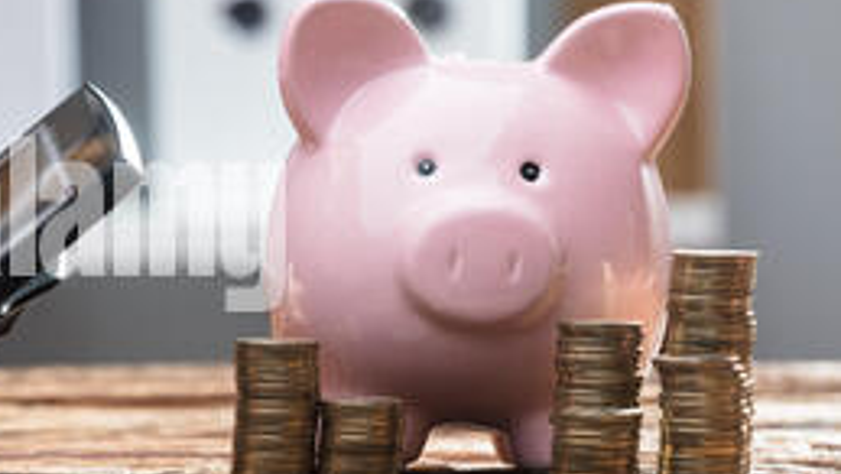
Question: Hey, how wide's the pink piggy bank at 469,209? A rough figure will do.
Answer: I'd say 0.13m.

Question: Along the viewing direction, how far away is the pink piggy bank at 469,209? A rough figure will do.
Answer: That's 0.76m.

